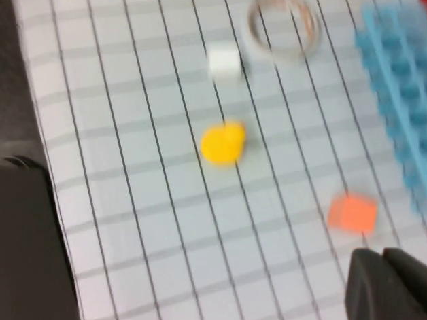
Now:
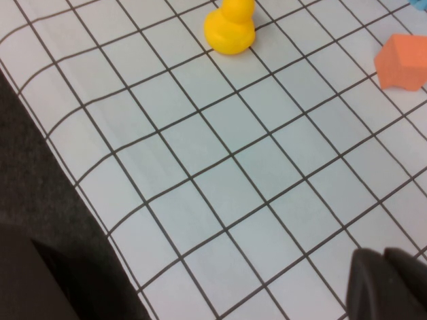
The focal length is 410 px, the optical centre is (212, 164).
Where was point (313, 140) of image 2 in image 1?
[249, 253]
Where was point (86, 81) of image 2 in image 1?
[93, 155]
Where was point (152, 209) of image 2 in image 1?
[108, 276]
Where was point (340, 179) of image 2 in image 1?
[257, 291]
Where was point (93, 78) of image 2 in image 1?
[99, 153]
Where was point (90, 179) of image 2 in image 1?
[71, 237]
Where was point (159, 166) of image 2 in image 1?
[125, 242]
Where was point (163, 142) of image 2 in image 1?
[134, 223]
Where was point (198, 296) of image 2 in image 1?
out of view
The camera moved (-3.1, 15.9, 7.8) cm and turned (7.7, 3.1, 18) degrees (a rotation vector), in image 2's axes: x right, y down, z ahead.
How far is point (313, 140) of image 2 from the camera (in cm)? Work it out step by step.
Match in image 1: (249, 253)
Lens distortion: small
Corrected for the turn = (249, 253) rotated by (-7.7, -3.1, -18) degrees = (263, 298)
Disparity in y = 298 - 140 = 158 px
Pixels from centre = 298 - 164 = 134 px
Depth = (focal length · move down - pixels from centre · move ahead) / disparity = (410 · 15.9 - 134 · 7.8) / 158 = (6519 - 1045.2) / 158 = 5473.8 / 158 = 34.6 cm
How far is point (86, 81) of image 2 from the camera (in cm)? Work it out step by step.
Match in image 1: (93, 155)
Lens distortion: small
Corrected for the turn = (93, 155) rotated by (-7.7, -3.1, -18) degrees = (79, 252)
Disparity in y = 252 - 81 = 171 px
Pixels from centre = 252 - 164 = 88 px
Depth = (focal length · move down - pixels from centre · move ahead) / disparity = (410 · 15.9 - 88 · 7.8) / 171 = (6519 - 686.4) / 171 = 5832.6 / 171 = 34.1 cm
